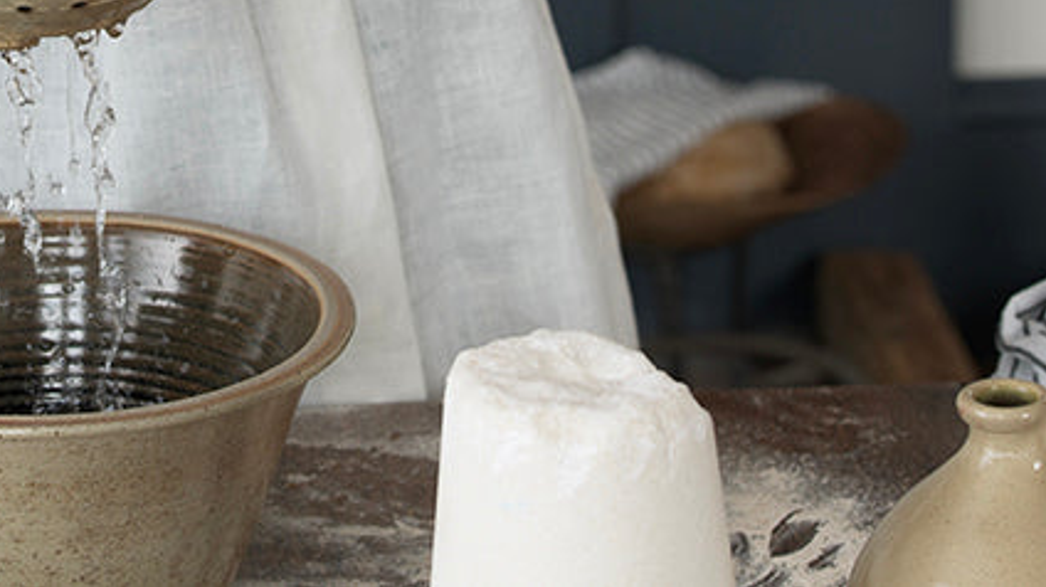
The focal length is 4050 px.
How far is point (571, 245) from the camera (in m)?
1.775
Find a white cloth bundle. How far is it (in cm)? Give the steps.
Location: (669, 109)
Endpoints: (588, 122), (830, 87)
Span in pixels = sqrt((830 - 588)^2 + (122 - 87)^2) = 245 px
Actual span: about 17.1 cm
Distance = focal length * actual span / span in pixels = 4050 * 17.1 / 245 = 282.7 cm
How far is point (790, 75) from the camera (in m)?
2.965
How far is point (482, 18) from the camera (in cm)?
176.9
